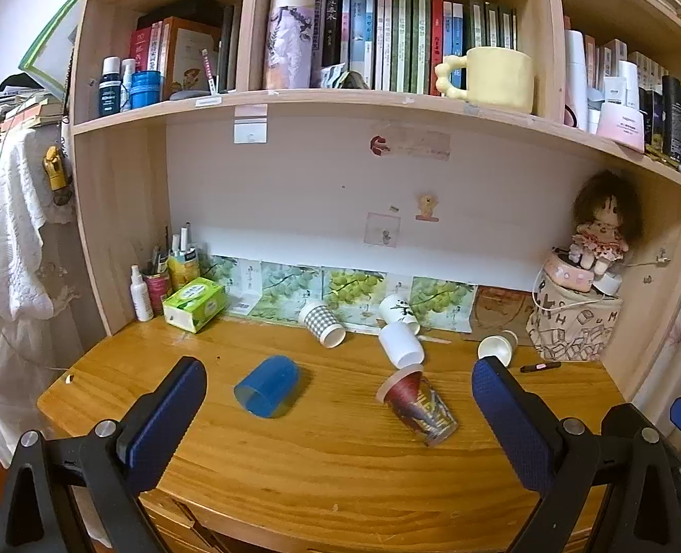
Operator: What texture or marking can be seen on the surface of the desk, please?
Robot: Wood grain lines
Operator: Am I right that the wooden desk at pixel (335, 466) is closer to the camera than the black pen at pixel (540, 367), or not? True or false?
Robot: true
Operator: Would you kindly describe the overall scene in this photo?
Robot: A wooden desk has several cups lying on their sides across its surface, with a few small items along the back and sides. Shelves above hold books, bottles and a mug, and a doll sits at the right. Two dark gripper arms with blue pads reach in from the lower corners.
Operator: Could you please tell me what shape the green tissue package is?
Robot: It is a rectangular box shape.
